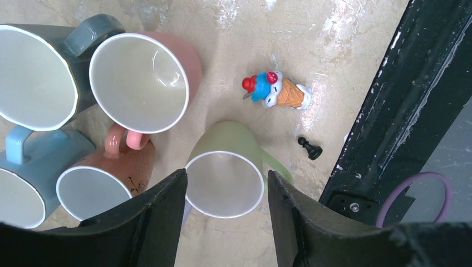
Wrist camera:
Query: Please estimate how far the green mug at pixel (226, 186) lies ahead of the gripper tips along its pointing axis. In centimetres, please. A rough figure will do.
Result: 6 cm from the fingertips.
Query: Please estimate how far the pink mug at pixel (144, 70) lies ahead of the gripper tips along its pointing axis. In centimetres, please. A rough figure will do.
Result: 15 cm from the fingertips.
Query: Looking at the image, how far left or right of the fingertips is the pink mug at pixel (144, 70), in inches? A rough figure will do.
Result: Looks like 4 in to the left.
